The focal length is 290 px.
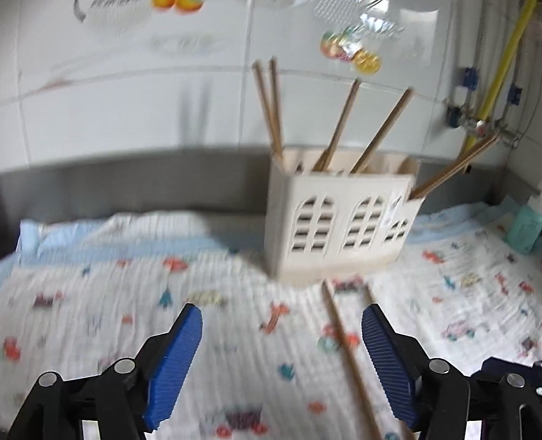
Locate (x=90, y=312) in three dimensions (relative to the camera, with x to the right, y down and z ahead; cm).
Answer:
(-20.1, 9.9, 26.0)

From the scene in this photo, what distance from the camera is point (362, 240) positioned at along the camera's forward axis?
324 millimetres

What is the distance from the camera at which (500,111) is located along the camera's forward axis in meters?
0.42

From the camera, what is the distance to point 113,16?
0.25 m

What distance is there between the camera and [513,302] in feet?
1.03

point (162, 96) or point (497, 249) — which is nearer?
point (162, 96)

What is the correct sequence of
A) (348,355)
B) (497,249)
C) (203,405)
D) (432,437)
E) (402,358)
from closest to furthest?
1. (432,437)
2. (402,358)
3. (203,405)
4. (348,355)
5. (497,249)

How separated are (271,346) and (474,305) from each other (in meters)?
0.29

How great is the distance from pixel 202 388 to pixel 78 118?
362mm

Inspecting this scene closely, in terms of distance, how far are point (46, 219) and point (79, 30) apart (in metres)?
0.28

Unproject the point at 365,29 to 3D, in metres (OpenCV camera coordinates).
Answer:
(0.132, -0.277, 0.330)

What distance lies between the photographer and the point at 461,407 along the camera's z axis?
0.05 metres

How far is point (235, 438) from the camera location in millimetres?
178

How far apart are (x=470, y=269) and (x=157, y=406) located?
46.9 centimetres

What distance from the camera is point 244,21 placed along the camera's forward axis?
29.8 centimetres

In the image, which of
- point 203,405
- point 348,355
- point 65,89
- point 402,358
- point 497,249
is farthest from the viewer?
point 497,249

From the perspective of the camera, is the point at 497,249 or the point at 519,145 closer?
the point at 497,249

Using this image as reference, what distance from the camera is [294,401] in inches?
8.30

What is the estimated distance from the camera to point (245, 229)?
0.41 metres

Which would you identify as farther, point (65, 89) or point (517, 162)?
point (517, 162)

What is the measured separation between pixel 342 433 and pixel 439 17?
1.900 ft

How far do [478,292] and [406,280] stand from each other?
12.7 cm

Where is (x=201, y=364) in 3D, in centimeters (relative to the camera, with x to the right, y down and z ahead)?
(-6.5, 13.1, 23.3)
